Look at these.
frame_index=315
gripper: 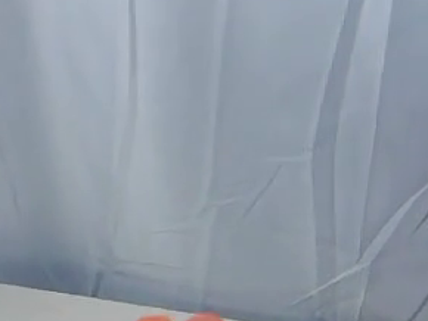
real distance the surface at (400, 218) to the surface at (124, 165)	28 cm
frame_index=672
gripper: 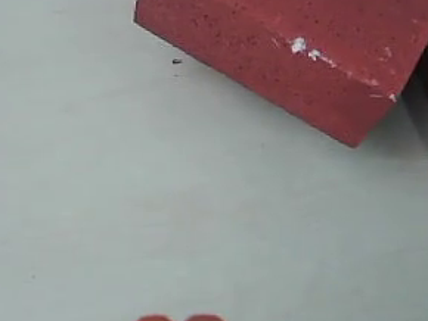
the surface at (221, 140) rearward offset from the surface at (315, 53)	7 cm
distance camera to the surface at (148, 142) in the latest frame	37 cm
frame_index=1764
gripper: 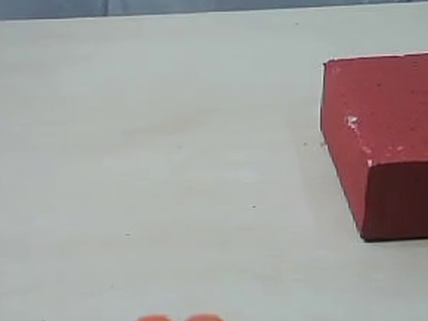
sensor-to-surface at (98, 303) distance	36 cm
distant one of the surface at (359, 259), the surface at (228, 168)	the surface at (228, 168)
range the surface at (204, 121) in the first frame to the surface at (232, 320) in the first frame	20 cm
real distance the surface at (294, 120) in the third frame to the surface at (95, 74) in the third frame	17 cm
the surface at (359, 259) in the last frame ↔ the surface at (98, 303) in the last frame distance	14 cm
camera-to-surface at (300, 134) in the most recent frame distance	49 cm
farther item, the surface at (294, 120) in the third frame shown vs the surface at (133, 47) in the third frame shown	the surface at (133, 47) in the third frame shown
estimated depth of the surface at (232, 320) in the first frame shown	72 cm
